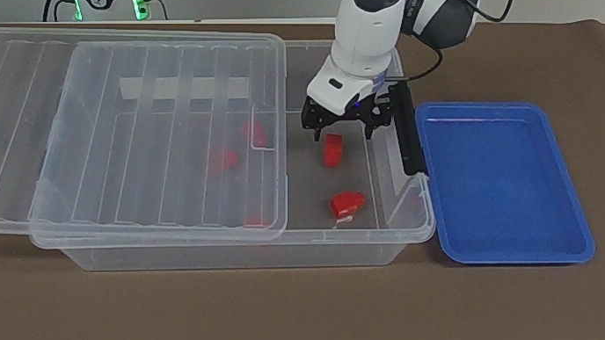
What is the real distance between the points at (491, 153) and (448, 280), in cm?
28.4
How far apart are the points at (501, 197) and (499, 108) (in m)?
0.195
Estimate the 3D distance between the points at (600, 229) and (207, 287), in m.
0.697
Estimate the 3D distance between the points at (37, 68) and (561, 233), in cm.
95.0
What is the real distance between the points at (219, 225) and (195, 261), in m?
0.182
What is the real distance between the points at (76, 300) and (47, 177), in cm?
22.0
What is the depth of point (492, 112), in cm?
107.9
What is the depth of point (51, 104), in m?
0.876
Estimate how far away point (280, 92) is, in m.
0.900
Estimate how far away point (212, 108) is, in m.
0.880
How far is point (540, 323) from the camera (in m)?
0.859
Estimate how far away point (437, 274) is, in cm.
90.8
